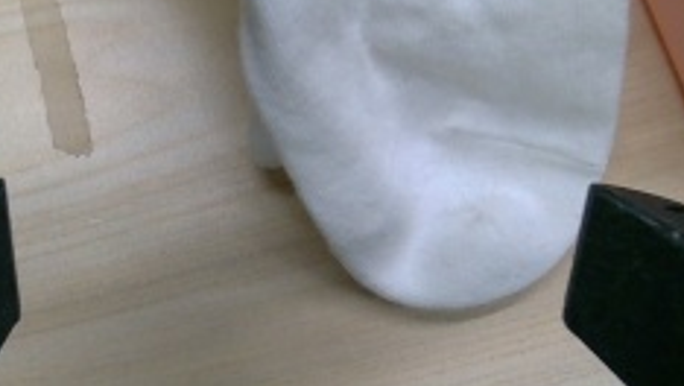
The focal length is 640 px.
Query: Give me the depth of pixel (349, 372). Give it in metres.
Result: 0.148 m.
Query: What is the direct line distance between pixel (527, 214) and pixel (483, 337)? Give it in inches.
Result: 1.2 in.
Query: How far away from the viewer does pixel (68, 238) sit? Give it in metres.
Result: 0.142 m.
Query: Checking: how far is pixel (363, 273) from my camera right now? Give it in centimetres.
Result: 14.7 cm.
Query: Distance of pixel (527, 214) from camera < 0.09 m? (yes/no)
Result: No.
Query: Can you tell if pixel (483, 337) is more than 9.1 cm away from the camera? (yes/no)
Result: Yes.
